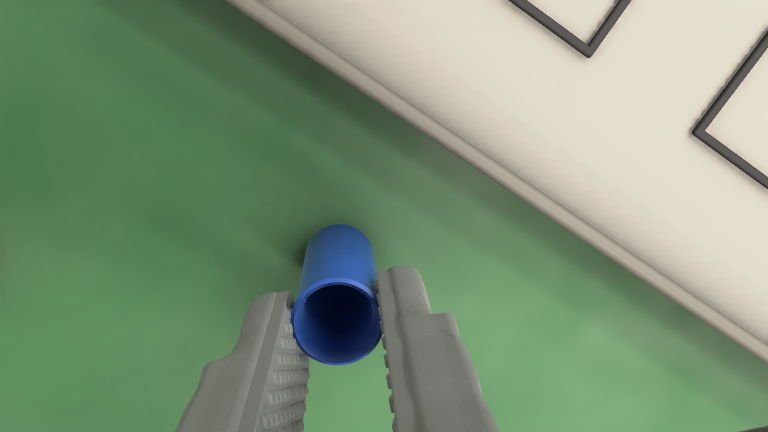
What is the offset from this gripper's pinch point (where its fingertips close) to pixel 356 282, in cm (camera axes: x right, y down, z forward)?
(0.4, -1.2, -1.6)

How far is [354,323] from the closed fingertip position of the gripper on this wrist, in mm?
7

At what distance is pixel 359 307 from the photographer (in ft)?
0.65

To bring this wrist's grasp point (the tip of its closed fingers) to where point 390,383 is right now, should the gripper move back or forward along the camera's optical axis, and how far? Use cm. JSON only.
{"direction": "back", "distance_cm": 6.2}

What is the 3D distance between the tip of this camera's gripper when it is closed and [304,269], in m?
0.02

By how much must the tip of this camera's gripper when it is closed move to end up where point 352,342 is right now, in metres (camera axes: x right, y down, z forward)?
(0.003, 0.005, -0.005)

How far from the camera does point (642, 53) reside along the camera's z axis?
0.670 ft

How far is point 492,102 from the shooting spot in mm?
205

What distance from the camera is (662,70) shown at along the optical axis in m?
0.21

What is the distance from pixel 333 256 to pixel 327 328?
0.79 inches

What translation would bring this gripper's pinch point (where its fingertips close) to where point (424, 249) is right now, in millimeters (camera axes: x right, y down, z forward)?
(25, -17, 41)

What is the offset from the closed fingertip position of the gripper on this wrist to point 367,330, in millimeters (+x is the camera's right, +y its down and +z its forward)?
(7, 2, -6)

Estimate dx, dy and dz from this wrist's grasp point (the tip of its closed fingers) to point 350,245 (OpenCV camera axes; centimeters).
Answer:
(0.1, -2.0, 1.5)

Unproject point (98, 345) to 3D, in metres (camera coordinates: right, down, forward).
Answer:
(-0.095, 0.043, 0.226)

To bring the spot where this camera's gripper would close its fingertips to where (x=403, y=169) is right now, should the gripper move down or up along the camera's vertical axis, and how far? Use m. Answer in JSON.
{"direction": "up", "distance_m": 0.043}

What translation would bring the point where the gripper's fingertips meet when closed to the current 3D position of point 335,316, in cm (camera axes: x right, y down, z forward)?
(-0.3, 0.1, 1.4)

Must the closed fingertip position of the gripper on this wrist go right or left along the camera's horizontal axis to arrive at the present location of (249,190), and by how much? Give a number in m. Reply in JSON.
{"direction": "left", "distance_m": 0.032}

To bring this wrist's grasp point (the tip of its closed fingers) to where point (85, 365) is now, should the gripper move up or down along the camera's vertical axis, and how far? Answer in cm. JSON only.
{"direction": "down", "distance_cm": 2.2}

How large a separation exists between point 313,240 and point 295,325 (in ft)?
0.16

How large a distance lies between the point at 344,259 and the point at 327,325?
20 mm
